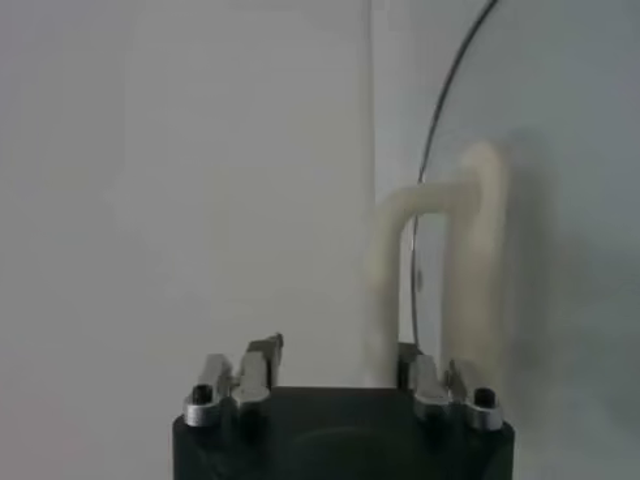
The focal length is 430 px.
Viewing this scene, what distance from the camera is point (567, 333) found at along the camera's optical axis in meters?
0.171

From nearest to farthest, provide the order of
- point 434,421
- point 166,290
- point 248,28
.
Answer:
point 434,421, point 248,28, point 166,290

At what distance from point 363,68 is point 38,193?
1.204 feet

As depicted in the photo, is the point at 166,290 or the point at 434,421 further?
the point at 166,290

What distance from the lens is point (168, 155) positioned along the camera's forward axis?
449mm

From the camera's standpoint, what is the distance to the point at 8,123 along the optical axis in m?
0.437

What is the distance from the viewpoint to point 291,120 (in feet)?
1.466

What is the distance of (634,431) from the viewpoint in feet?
0.464

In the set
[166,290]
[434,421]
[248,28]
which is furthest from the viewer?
[166,290]

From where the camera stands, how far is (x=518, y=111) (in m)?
0.192

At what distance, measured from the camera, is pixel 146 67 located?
43.3 cm

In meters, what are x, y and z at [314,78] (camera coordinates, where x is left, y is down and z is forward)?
(0.006, -0.165, 0.440)

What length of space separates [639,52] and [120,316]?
494mm

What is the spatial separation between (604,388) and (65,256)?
1.615 feet

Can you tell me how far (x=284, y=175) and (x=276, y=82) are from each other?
0.310 feet

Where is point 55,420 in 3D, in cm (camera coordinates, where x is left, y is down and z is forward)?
(31.3, 21.3, 49.7)

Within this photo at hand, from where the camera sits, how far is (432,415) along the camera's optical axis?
14.8 centimetres

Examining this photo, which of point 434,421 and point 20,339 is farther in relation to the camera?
point 20,339

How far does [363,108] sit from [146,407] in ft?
1.370

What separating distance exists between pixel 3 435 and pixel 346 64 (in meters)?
0.579

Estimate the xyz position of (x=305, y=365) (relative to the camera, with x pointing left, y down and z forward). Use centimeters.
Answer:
(1.7, 14.5, 49.4)

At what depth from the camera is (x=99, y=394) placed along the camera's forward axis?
49.3 centimetres

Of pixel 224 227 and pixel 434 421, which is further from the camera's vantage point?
pixel 224 227
